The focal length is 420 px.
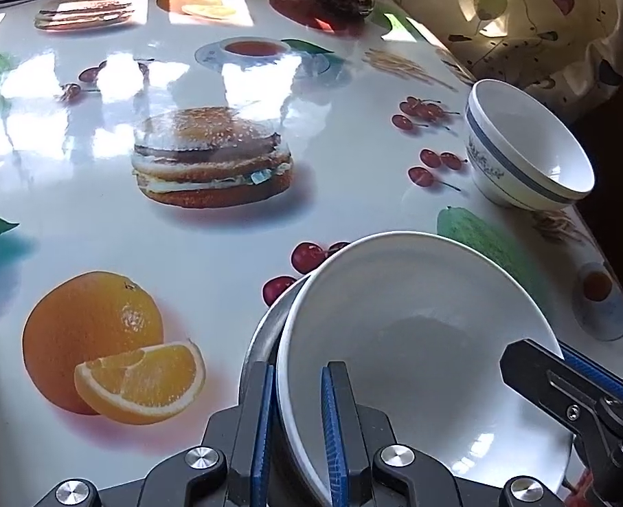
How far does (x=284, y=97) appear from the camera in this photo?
0.28 meters

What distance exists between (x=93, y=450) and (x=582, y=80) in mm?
709

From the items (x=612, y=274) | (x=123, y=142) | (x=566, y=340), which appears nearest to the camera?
(x=123, y=142)

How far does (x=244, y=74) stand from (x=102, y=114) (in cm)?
10.8

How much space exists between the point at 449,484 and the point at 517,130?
296mm

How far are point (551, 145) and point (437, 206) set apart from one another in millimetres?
123

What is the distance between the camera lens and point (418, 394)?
150 mm

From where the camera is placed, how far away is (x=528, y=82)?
54.9 cm

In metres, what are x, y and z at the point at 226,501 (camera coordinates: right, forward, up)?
(-0.016, 0.069, -0.047)

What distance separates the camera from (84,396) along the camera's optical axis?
0.14m

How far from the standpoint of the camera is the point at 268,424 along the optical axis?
89 mm

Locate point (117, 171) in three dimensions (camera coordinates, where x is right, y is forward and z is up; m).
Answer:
(-0.104, 0.208, 0.045)

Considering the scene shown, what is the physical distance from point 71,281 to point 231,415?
12.0 cm

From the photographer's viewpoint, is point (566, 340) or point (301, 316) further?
point (566, 340)

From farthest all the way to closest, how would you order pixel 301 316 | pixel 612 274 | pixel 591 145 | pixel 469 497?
pixel 591 145, pixel 612 274, pixel 301 316, pixel 469 497

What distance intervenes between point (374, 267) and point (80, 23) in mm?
318

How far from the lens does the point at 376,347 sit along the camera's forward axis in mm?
147

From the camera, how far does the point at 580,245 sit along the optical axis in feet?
1.00

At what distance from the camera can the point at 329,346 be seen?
135 millimetres

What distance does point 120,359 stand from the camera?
158mm

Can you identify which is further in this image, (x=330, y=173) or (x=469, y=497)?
(x=330, y=173)

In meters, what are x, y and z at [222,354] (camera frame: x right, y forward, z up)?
(-0.038, 0.175, -0.043)

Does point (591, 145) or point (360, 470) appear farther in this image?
point (591, 145)
